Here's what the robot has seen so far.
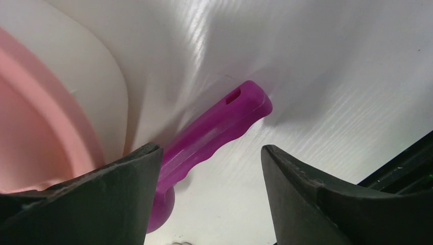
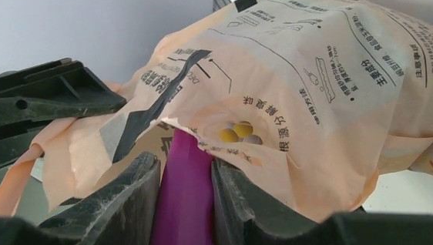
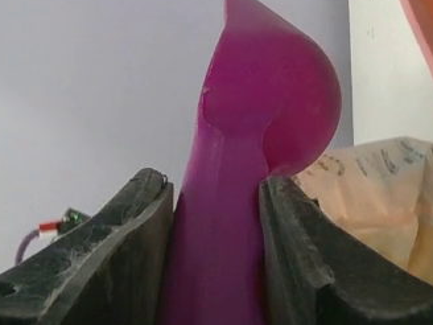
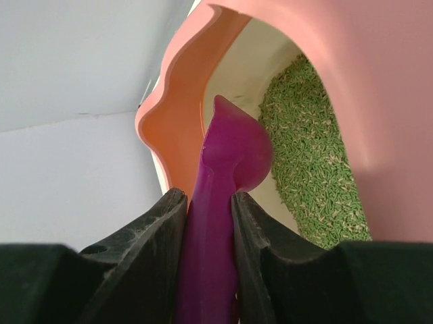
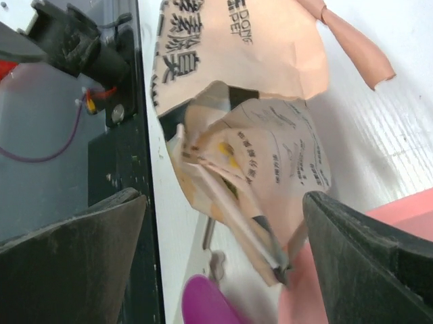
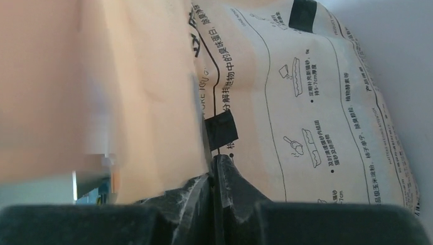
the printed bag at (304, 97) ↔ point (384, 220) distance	17.0 centimetres
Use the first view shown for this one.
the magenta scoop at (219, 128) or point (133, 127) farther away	Point (133, 127)
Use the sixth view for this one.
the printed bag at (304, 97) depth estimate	19.4 centimetres
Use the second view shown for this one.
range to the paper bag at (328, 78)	17.3 centimetres
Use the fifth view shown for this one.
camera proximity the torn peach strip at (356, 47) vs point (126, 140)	The torn peach strip at (356, 47)
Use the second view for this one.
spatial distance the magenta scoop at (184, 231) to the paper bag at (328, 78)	11.0 centimetres
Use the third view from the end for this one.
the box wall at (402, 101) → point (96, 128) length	94.5 centimetres
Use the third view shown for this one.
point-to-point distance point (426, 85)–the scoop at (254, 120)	51.0 centimetres
